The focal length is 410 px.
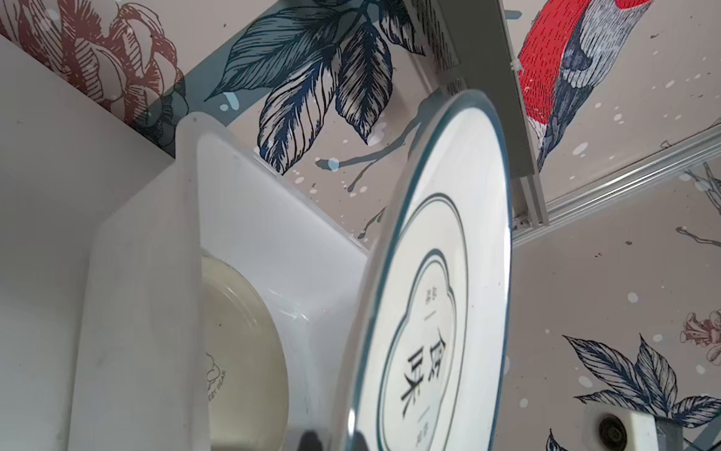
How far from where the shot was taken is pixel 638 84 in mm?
685

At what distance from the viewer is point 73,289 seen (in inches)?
12.87

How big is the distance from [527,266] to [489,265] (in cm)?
71.4

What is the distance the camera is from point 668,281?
0.760 meters

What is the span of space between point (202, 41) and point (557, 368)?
756 millimetres

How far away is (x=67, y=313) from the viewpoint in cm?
31.5

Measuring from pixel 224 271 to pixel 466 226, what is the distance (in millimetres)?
310

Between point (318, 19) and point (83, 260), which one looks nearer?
point (83, 260)

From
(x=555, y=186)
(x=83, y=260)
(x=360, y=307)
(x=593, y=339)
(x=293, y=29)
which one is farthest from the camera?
(x=555, y=186)

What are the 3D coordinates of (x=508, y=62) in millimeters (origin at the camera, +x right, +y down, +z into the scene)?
(119, -126, 347)

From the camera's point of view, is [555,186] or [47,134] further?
[555,186]

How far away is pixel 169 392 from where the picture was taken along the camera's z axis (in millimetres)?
224

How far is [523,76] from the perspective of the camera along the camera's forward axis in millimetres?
609

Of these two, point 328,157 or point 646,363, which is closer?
point 328,157

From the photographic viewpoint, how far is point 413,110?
610mm

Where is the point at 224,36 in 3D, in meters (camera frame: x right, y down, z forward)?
(-0.152, -0.197, 0.444)

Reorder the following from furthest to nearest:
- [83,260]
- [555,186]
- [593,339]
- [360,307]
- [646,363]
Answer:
[555,186] → [593,339] → [646,363] → [83,260] → [360,307]

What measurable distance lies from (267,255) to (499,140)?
0.372m

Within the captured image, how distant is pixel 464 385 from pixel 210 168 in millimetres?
270

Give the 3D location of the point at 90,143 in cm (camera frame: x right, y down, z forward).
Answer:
(-27.8, -7.9, 40.3)

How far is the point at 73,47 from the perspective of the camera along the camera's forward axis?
1.316ft

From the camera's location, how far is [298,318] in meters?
0.637

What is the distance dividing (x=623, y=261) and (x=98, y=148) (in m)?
0.859
